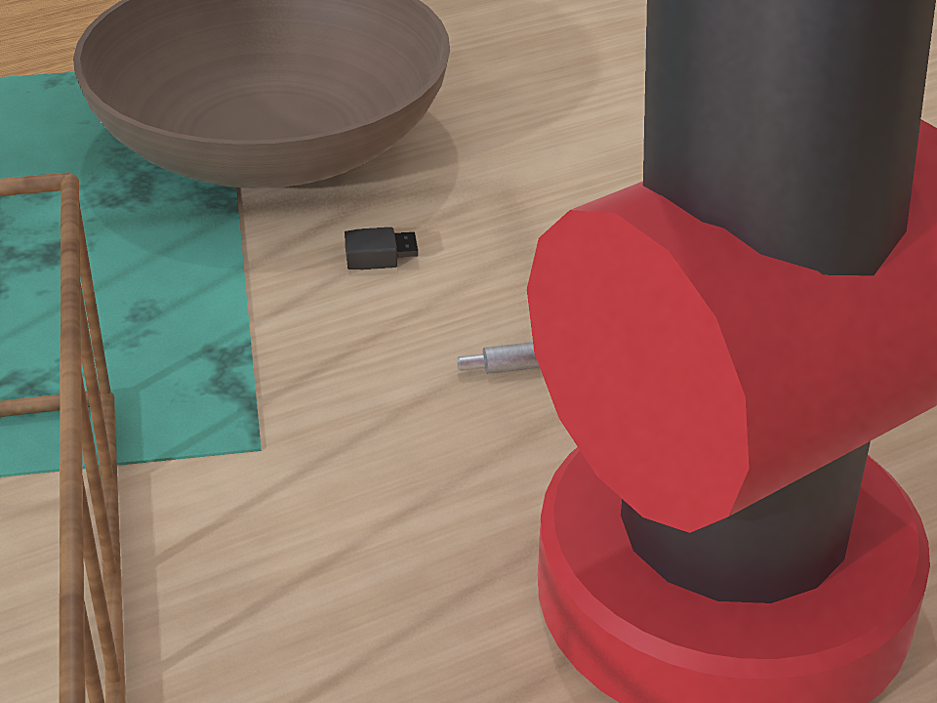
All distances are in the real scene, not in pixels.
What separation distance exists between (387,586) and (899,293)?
0.201m

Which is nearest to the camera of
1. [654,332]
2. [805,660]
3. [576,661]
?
[654,332]

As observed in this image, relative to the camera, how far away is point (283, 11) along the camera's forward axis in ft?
2.606

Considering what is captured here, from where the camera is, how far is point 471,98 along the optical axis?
788 millimetres

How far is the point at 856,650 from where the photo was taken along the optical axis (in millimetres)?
474

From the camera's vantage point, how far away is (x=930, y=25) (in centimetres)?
39.3

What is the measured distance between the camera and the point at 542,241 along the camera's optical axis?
45.1 centimetres

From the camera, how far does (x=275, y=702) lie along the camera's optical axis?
1.633 feet

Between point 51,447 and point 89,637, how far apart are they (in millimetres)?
184

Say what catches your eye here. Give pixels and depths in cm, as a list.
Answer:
- plug [501,358]: 61.7 cm

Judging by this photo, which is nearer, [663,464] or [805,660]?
[663,464]

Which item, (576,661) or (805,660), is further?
(576,661)

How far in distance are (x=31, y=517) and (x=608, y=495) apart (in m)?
0.200

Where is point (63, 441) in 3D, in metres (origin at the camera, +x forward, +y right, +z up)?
(0.437, -0.109, -0.024)

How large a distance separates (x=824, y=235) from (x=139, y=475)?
277 millimetres

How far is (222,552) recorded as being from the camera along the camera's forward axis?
0.547 meters

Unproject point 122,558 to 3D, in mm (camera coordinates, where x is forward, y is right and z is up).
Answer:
(545, -116, -69)

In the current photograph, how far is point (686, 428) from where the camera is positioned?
424 millimetres
